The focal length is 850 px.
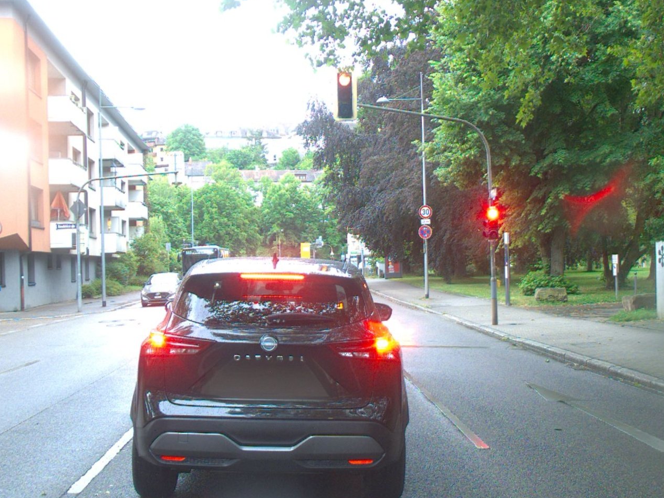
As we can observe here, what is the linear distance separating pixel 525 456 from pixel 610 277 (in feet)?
104

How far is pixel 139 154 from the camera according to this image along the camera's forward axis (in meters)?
67.3

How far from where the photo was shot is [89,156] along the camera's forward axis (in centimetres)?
4892

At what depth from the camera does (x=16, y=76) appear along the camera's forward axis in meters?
33.3

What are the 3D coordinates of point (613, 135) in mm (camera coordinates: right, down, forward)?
(11104, -4260, 33898)

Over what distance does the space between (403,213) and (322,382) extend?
160 feet

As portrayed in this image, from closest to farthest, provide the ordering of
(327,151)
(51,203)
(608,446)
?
1. (608,446)
2. (51,203)
3. (327,151)

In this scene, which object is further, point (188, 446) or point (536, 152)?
point (536, 152)

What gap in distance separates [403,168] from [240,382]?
44873mm

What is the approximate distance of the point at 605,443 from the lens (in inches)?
304

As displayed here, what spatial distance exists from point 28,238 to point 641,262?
84.7 ft

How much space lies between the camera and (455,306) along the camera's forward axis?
31678 millimetres

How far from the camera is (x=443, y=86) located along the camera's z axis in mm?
32792

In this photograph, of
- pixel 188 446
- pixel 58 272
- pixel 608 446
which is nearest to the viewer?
pixel 188 446

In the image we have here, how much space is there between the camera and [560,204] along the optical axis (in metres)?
33.5

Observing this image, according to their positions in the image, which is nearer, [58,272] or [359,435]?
[359,435]

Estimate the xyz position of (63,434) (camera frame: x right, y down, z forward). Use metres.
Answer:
(-2.55, 1.68, 7.94)

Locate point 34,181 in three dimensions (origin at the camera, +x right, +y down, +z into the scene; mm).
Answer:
(-12620, -2726, 35728)

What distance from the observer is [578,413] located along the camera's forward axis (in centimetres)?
962

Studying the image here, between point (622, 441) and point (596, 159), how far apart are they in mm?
25718

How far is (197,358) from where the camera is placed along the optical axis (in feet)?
16.8

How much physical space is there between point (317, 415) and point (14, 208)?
3078 centimetres

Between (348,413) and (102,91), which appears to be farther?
(102,91)
